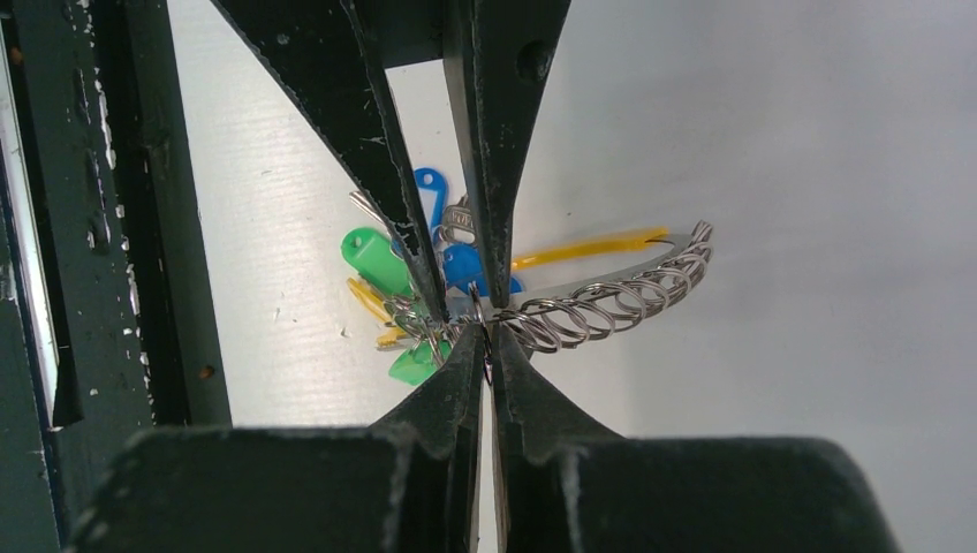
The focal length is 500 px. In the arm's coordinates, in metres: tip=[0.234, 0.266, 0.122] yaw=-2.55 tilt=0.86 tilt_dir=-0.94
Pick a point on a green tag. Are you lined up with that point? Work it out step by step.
Green tag: at (368, 254)
Going straight down, the gripper lands at: (498, 302)
Gap right in the image ≈ -0.069 m
Gap up in the image ≈ 0.026 m
Image right, in the arm's axes = (cos(yaw), sin(yaw)) = (cos(-2.55), sin(-2.55)) = (-0.830, -0.558)
Image up, in the arm's axes = (-sin(yaw), cos(yaw)) = (0.558, -0.830)
Move = gap right × image right + gap up × image up = -0.069 × (-0.830, -0.558) + 0.026 × (0.558, -0.830) = (0.072, 0.017) m
Target = tip + move = (0.234, 0.266) + (0.072, 0.017) = (0.306, 0.283) m
Length of the move = √(0.072² + 0.017²) = 0.074 m
Lined up (within 0.02 m)? 0.074 ≥ 0.02, so no
